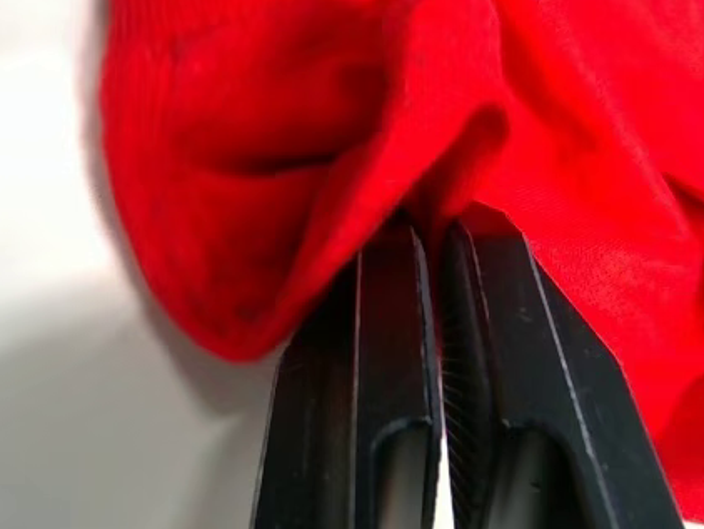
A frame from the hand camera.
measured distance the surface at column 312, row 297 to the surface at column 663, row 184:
9.3cm
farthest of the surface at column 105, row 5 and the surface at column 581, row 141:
the surface at column 581, row 141
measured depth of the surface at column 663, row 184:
13.2cm
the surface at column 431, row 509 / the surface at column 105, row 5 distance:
7.6cm
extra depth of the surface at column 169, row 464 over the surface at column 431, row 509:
2.1cm
